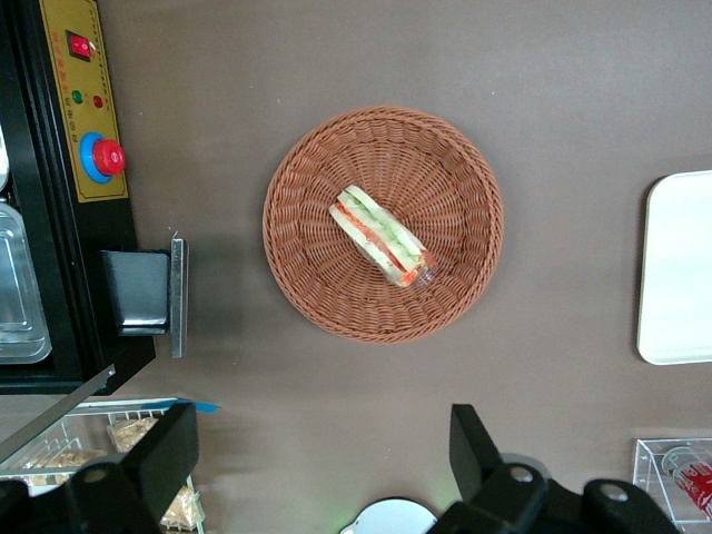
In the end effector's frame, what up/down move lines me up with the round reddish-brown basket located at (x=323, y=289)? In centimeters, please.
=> Move the gripper 4.1 centimeters down.
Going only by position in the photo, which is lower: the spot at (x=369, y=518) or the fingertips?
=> The spot at (x=369, y=518) is lower in the photo.
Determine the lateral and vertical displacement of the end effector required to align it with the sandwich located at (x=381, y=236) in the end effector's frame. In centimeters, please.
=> It's 3.9 centimeters to the right and 3.8 centimeters up in the gripper's frame.
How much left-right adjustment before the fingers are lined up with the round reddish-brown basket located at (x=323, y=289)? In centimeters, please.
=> About 3.4 centimeters to the left, I think.
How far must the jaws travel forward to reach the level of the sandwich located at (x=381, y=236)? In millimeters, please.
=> Approximately 336 millimeters.
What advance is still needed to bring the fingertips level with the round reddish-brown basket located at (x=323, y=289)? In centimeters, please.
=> The round reddish-brown basket located at (x=323, y=289): 42.1 centimeters.
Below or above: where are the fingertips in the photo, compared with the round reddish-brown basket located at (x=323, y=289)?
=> The fingertips appear below the round reddish-brown basket located at (x=323, y=289) in the photo.
